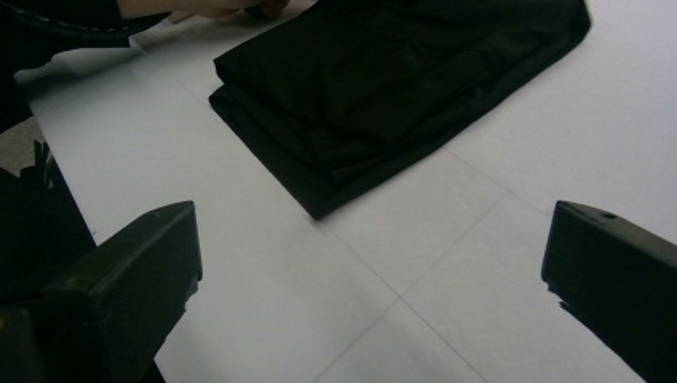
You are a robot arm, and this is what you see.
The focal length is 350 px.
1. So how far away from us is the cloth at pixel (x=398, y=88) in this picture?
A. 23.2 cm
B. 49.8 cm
A. 23.2 cm
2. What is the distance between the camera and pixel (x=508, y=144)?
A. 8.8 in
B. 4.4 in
A. 8.8 in
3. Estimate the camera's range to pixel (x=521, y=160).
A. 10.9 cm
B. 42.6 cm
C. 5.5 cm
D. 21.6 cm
D. 21.6 cm
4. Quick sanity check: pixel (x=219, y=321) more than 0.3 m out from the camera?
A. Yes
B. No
B. No
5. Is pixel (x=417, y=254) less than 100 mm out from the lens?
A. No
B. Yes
A. No
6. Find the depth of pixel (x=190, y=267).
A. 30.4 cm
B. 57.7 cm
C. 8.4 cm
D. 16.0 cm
C. 8.4 cm
